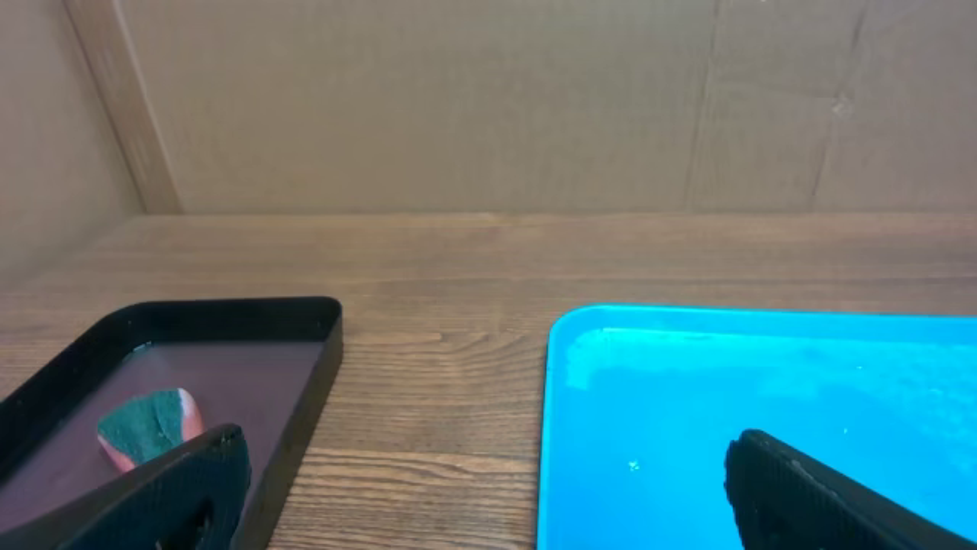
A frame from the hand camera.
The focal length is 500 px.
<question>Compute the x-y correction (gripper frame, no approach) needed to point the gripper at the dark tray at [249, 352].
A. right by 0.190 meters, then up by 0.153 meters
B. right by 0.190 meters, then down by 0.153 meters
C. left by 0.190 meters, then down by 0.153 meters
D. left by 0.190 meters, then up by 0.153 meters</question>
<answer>C</answer>
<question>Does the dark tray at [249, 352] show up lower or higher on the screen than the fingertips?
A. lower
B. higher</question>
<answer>B</answer>
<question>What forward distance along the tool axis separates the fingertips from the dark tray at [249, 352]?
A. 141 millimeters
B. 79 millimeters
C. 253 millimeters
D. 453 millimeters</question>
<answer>C</answer>
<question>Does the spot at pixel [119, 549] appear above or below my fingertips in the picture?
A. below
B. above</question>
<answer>A</answer>
